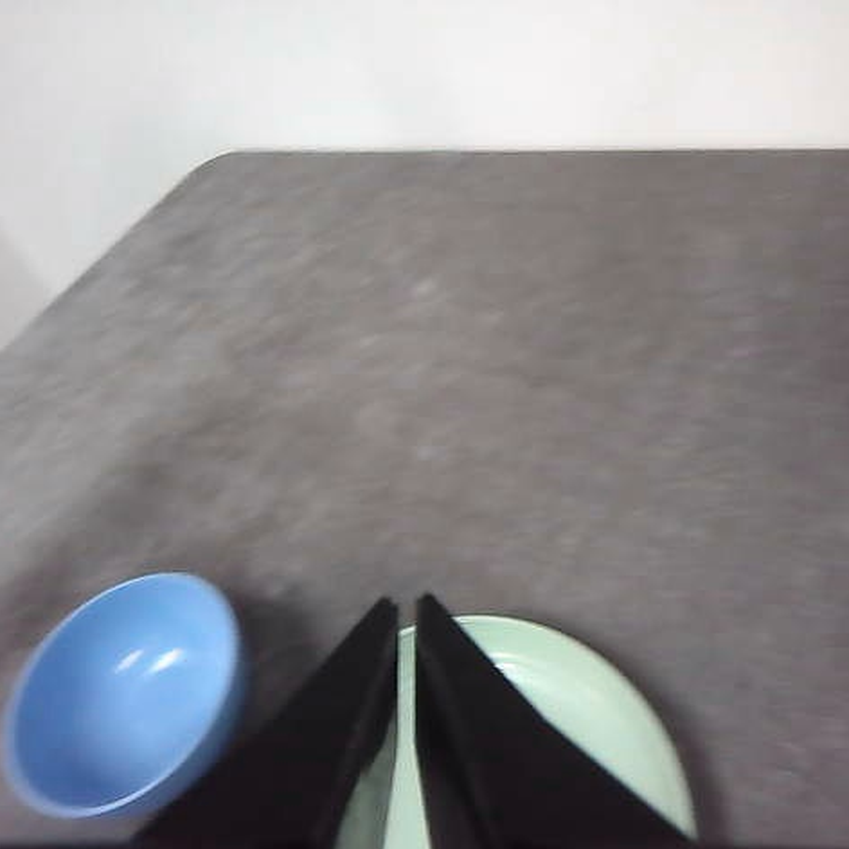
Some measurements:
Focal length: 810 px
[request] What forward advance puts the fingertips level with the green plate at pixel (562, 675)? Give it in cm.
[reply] 22.6 centimeters
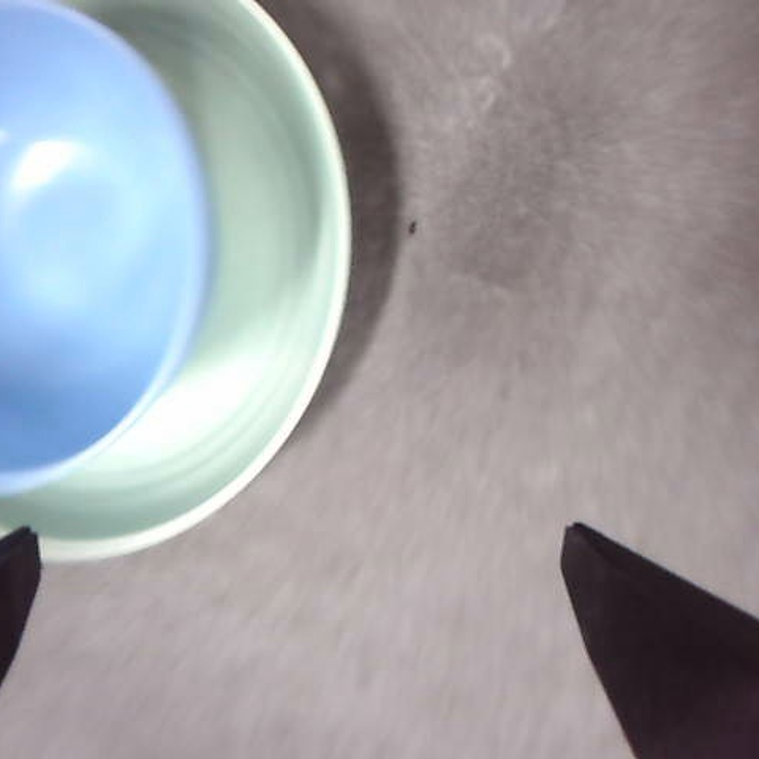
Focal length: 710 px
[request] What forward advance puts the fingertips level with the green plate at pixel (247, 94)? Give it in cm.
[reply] 15.3 centimeters
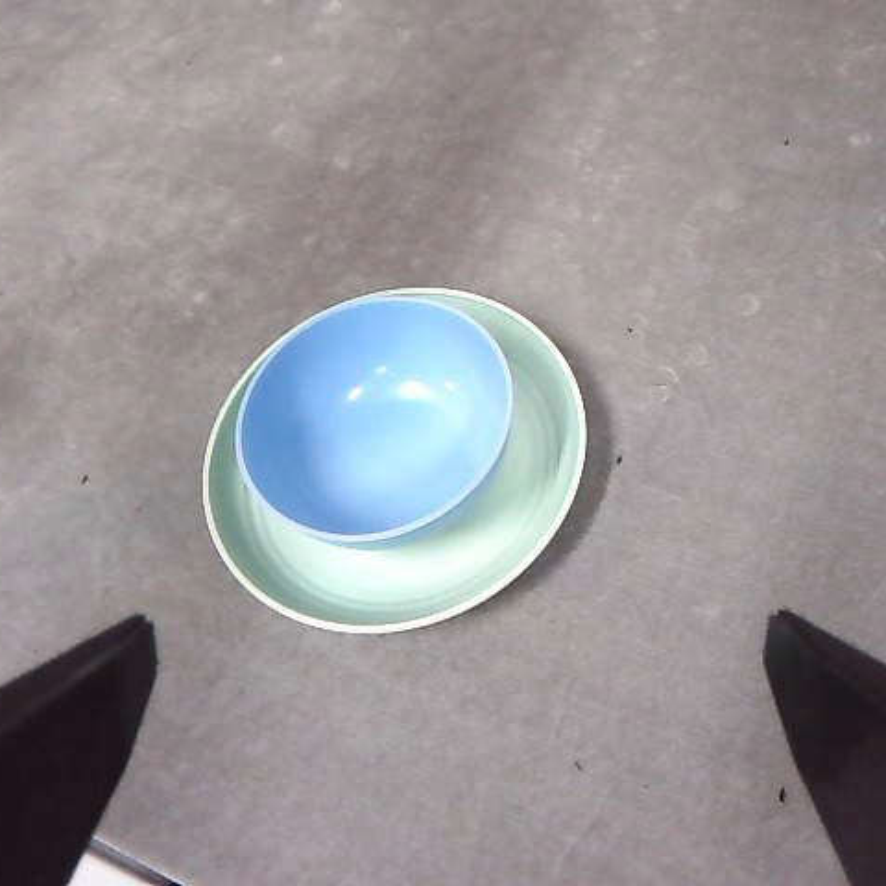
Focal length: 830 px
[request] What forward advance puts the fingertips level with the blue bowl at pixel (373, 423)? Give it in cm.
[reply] 32.9 centimeters
